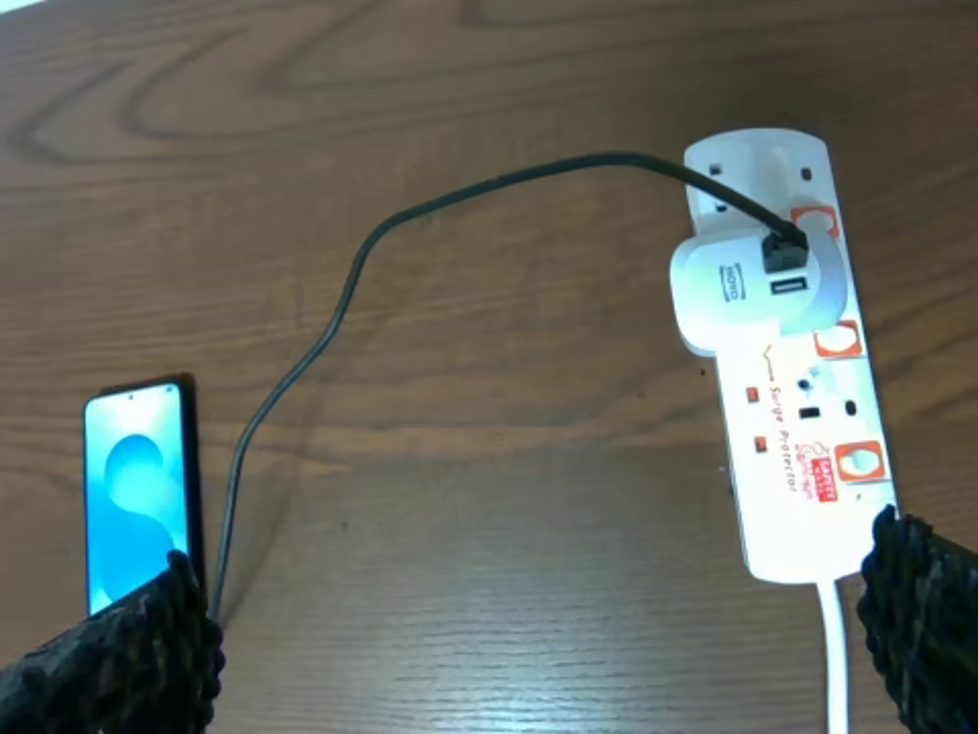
Lateral shift needed to align the end effector with the white adapter at 736,286? No need to be exact.
Answer:
9 cm right
camera to the white adapter at 736,286 distance pls
No need to be exact.
Answer:
27 cm
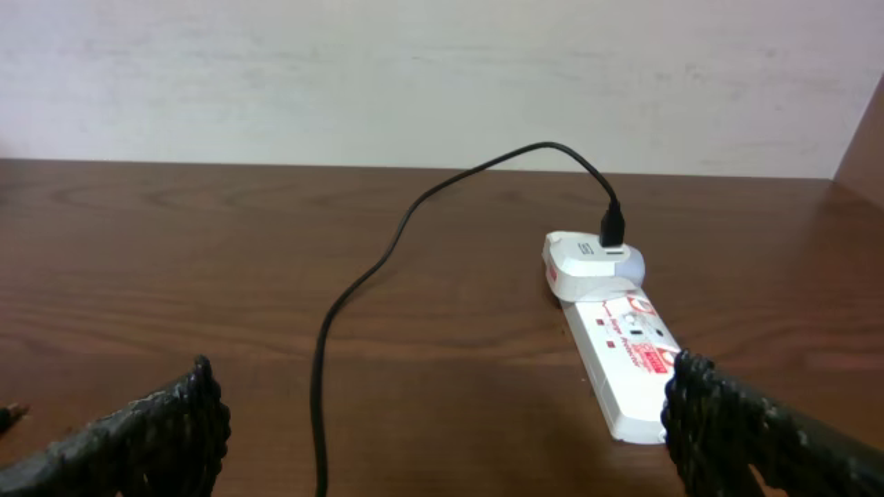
Lateral shift needed to align the end effector with the socket? No need to be exact.
Answer:
13 cm right
camera to the socket distance pls
No need to be exact.
Answer:
30 cm
